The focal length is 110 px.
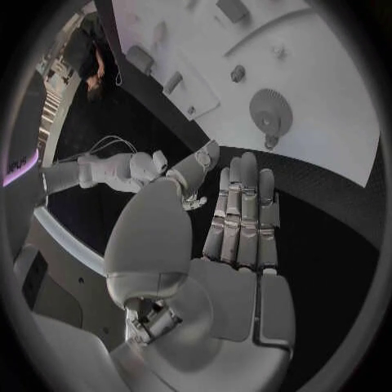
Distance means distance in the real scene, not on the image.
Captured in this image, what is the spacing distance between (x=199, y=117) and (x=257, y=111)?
7.82 inches

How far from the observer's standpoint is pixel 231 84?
125 millimetres

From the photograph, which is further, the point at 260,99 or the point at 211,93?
the point at 211,93

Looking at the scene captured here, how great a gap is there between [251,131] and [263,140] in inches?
1.09

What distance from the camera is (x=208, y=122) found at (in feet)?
0.914

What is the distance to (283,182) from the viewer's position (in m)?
0.219

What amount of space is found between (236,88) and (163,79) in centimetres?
18.9

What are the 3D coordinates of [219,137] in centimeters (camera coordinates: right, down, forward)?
(6.5, -13.8, 30.9)

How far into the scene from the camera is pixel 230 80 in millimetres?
121

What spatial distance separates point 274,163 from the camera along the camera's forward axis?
0.697ft

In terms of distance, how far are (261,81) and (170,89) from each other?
0.471ft

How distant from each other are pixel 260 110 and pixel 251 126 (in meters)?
0.065

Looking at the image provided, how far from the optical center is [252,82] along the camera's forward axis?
0.333 feet

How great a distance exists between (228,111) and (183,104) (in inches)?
4.87

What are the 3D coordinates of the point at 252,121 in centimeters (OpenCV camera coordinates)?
(9.4, -10.3, 16.5)

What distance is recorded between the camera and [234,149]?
315 millimetres

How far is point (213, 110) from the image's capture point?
213 millimetres

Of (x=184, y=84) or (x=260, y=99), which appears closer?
(x=260, y=99)

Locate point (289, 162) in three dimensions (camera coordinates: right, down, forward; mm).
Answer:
(175, -51, 167)

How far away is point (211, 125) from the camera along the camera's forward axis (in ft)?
0.922
